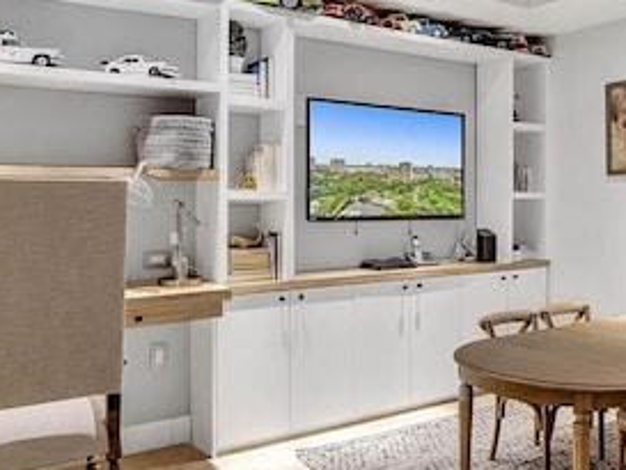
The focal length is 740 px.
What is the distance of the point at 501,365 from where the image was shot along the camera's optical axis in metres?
2.82

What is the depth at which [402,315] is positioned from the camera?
443 centimetres

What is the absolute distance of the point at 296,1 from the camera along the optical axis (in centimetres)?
395

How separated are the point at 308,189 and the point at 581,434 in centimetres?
230

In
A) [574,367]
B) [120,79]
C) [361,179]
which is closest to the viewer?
[574,367]

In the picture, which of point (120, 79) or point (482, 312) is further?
point (482, 312)

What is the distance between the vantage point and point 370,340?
14.1 ft

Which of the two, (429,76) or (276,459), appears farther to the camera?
(429,76)

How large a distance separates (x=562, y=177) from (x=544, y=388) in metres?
2.75

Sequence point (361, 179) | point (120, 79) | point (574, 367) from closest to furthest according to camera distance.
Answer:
1. point (574, 367)
2. point (120, 79)
3. point (361, 179)

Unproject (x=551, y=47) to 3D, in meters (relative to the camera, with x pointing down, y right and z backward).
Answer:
(-1.34, 1.70, -5.07)

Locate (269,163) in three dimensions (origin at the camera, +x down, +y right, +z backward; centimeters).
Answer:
(-39, -23, -410)

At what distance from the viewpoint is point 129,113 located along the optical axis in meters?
3.89

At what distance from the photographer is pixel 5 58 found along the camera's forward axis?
3.31 metres

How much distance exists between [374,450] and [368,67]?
2.33 metres

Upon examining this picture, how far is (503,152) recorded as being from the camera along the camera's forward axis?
194 inches

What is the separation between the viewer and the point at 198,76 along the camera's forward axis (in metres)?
4.05

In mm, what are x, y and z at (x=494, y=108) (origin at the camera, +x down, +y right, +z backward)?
(-875, 1265, -5000)

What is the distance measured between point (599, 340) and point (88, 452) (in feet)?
7.02

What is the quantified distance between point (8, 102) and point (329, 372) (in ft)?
7.00

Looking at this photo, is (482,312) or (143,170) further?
(482,312)

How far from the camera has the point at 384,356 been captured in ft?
14.3

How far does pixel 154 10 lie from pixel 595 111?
2853mm
